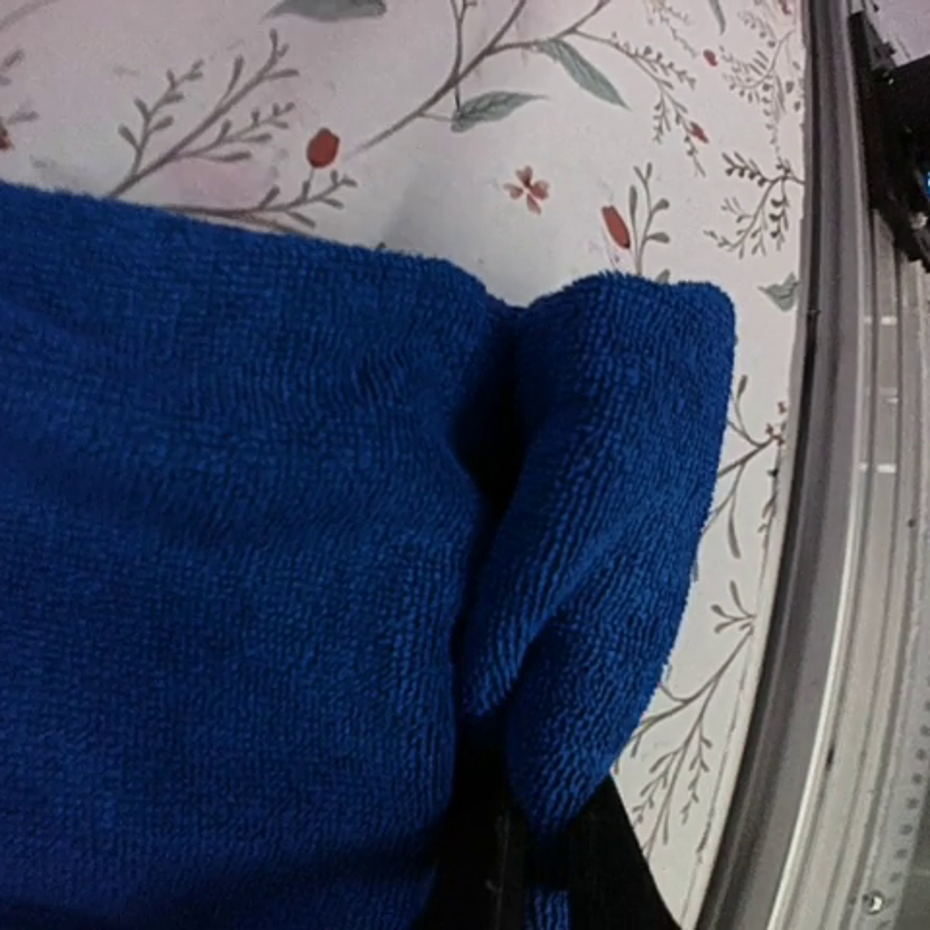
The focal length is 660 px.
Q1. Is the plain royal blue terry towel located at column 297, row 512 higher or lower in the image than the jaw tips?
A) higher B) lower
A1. A)

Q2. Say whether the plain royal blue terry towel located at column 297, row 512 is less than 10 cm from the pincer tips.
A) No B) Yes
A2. B)

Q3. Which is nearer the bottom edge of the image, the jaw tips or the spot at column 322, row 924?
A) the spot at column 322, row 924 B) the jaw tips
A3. A)

